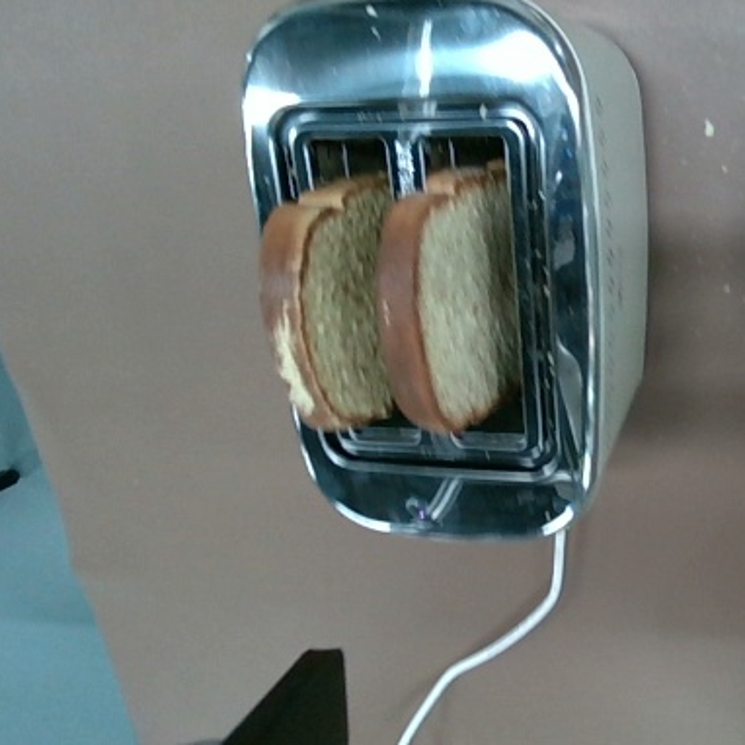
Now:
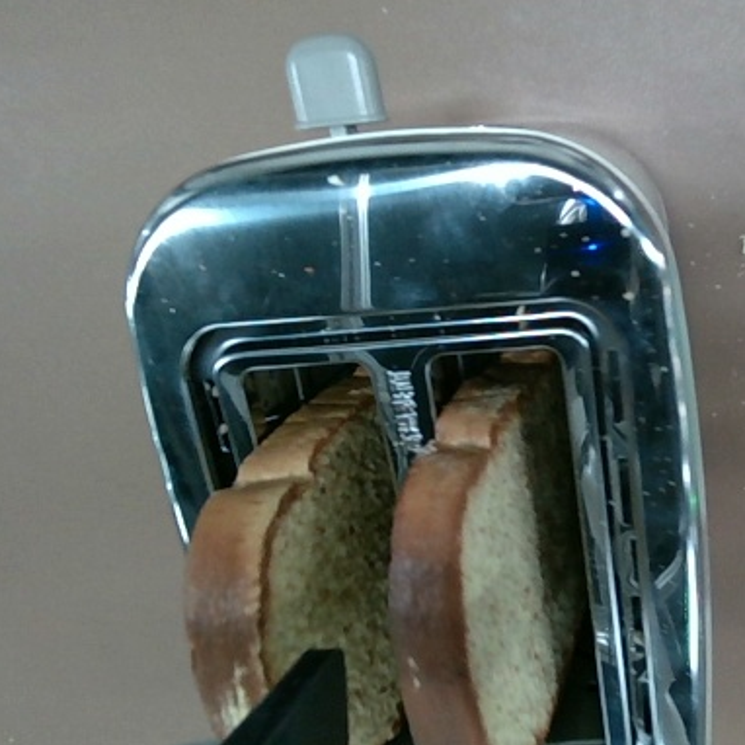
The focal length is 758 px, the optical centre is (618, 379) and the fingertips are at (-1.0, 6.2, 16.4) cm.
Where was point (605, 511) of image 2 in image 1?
[530, 256]
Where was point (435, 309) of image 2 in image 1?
[429, 101]
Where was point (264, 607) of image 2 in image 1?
[303, 269]
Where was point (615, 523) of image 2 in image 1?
[536, 267]
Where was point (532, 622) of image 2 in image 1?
[478, 331]
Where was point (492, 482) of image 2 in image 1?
[452, 216]
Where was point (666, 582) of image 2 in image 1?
[570, 314]
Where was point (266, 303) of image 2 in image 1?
[324, 90]
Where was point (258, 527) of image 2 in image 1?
[305, 222]
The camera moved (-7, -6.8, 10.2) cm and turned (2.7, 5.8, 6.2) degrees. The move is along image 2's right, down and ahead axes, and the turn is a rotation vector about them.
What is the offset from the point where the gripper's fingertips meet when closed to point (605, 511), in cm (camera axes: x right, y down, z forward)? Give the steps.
In image 1: (530, 256)
Lens distortion: small
Without the rotation = (530, 256) rotated by (-2.7, -5.8, -6.2) degrees = (441, 305)
Disparity in y = 305 - 511 = -206 px
Pixels from centre = 305 - 379 = -74 px
Depth = (focal length * move down - pixels from centre * move ahead) / disparity = (758 * (-6.8) - (-74) * 10.2) / (-206) = (-5154.4 - (-754.8)) / (-206) = -4399.6 / (-206) = 21.4 cm
Right of the camera = (x - centre x) * depth / focal length = (605 - 618) * 21.4 / 758 = -0.4 cm
Down from the camera = (y - centre y) * depth / focal length = (511 - 379) * 21.4 / 758 = 3.7 cm
Offset = (right, down, depth) - fingertips = (-0.4, 3.7, 21.4) - (-1.0, 6.2, 16.4) = (0.6, -2.5, 5.0) cm
Between the fingers? no
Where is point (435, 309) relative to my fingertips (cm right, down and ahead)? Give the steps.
In image 1: (429, 101)
Lens distortion: small
Without the rotation = (429, 101) rotated by (-2.7, -5.8, -6.2) degrees = (321, 159)
Disparity in y = 159 - 309 = -150 px
Pixels from centre = 159 - 379 = -220 px
Depth = (focal length * move down - pixels from centre * move ahead) / disparity = (758 * (-6.8) - (-220) * 10.2) / (-150) = (-5154.4 - (-2244)) / (-150) = -2910.4 / (-150) = 19.4 cm
Right of the camera = (x - centre x) * depth / focal length = (435 - 618) * 19.4 / 758 = -4.7 cm
Down from the camera = (y - centre y) * depth / focal length = (309 - 379) * 19.4 / 758 = -1.8 cm
Offset = (right, down, depth) - fingertips = (-4.7, -1.8, 19.4) - (-1.0, 6.2, 16.4) = (-3.7, -8.0, 3.0) cm
Between the fingers? no
